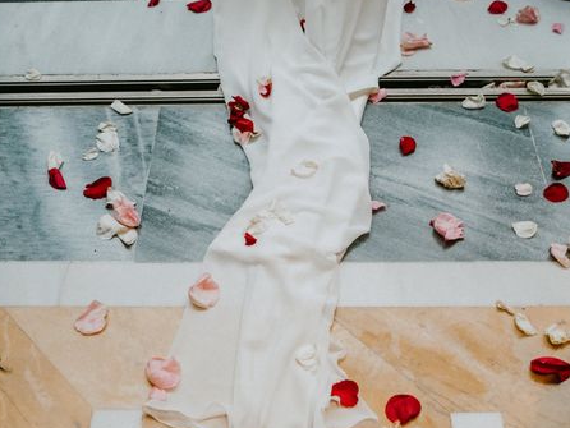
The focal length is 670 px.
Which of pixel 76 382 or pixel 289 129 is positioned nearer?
pixel 76 382

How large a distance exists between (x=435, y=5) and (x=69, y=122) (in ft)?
4.13

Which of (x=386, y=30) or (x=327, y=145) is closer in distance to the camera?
(x=327, y=145)

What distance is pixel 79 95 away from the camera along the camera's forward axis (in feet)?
6.78

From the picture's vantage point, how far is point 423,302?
1.62m

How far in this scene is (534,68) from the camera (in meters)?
2.11

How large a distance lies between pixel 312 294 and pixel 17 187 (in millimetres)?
914

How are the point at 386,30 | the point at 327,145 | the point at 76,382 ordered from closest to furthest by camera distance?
1. the point at 76,382
2. the point at 327,145
3. the point at 386,30

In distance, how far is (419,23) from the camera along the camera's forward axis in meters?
2.23

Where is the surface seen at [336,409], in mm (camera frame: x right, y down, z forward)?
(110, 417, 1417)

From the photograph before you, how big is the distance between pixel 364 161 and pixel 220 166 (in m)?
0.40

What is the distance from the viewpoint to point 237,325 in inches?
60.5

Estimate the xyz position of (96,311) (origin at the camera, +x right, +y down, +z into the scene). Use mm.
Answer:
(-455, 235, 1605)

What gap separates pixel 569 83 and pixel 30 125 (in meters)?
1.63

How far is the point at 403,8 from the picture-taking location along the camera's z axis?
2.23m

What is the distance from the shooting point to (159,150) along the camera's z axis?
194cm

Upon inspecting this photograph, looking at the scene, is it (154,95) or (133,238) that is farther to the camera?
(154,95)

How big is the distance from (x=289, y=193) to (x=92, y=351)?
2.00 ft

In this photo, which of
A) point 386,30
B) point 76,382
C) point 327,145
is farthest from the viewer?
point 386,30

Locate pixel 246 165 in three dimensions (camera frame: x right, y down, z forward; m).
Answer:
(-0.11, -0.14, 1.88)

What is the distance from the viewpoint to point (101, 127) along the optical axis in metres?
1.98

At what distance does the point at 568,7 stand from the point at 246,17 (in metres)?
1.10

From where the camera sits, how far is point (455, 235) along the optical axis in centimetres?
171
